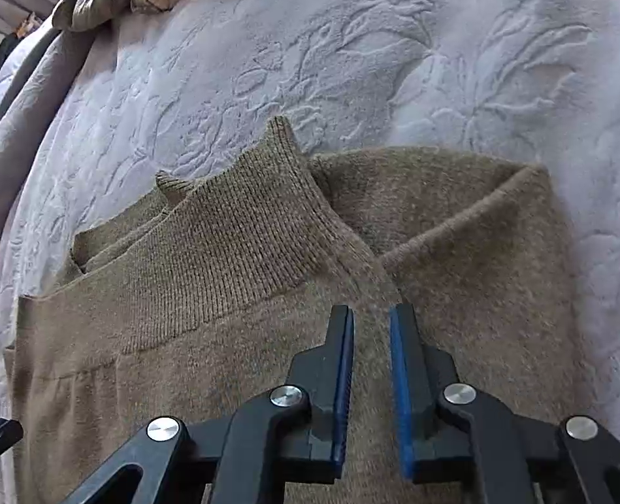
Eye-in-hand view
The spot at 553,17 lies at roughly 13.4 cm from the camera.
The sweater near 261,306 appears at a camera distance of 17.3 cm.
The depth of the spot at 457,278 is 13.2 cm.
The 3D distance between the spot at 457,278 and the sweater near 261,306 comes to 8.4 cm.
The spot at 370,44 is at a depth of 18.5 cm.
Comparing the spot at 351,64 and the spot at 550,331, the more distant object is the spot at 351,64.
